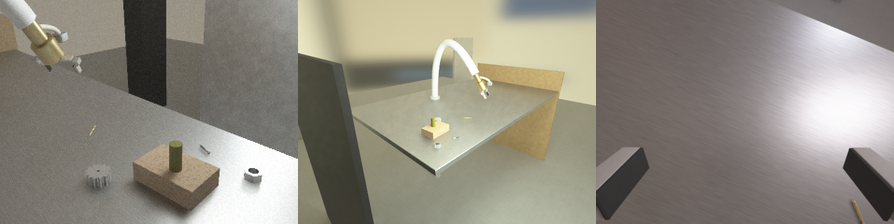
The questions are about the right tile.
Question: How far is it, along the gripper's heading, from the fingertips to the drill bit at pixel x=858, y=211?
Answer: Around 6.4 cm

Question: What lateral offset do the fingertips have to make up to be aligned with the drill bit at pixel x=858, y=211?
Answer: Right by 14.1 cm

